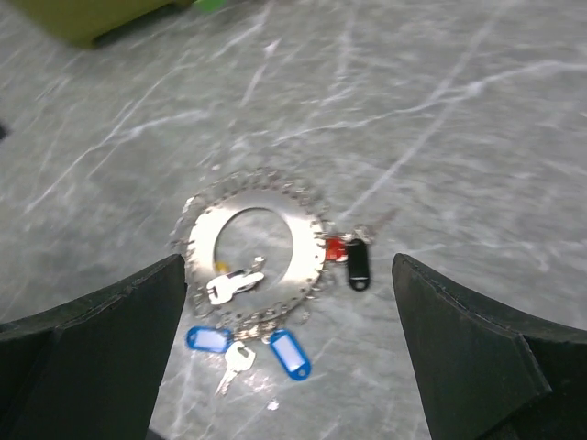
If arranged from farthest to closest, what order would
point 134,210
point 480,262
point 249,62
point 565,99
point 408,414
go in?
point 249,62 > point 134,210 > point 565,99 > point 480,262 > point 408,414

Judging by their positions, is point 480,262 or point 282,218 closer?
point 480,262

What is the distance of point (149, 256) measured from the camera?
38.2cm

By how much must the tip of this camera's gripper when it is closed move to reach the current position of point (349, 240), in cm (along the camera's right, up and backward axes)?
(5.3, -0.3, -19.5)

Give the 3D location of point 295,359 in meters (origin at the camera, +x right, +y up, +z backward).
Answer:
(-0.004, -0.126, -0.321)

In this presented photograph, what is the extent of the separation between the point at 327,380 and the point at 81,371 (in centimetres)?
26.7

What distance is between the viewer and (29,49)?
0.513 meters

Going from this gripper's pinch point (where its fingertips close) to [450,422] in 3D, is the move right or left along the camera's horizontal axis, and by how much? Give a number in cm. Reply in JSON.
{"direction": "right", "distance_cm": 4.5}

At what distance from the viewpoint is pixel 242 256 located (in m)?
0.361

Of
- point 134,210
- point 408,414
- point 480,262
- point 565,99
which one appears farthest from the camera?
point 134,210

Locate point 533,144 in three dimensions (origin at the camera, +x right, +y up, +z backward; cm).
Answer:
(22.0, 7.0, -33.6)

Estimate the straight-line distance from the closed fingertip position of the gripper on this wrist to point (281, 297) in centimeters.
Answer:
20.1

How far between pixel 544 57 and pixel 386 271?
0.886ft

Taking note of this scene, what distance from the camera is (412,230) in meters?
0.336

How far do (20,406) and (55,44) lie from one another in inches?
23.67

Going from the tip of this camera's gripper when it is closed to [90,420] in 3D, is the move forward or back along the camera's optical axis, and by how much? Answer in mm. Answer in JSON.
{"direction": "back", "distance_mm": 66}

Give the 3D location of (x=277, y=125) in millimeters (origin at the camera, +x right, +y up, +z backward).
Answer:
(-25, 102, -396)

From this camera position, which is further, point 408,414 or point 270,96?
point 270,96

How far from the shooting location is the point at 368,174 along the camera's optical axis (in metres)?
0.360

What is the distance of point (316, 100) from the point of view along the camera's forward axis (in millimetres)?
396

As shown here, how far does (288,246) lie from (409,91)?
0.205 metres

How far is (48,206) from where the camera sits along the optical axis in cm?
42.8

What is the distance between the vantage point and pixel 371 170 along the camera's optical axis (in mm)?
360

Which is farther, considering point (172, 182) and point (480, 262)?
point (172, 182)

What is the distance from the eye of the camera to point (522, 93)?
0.352 meters

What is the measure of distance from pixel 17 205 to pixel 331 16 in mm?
444

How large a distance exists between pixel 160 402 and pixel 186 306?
0.090m
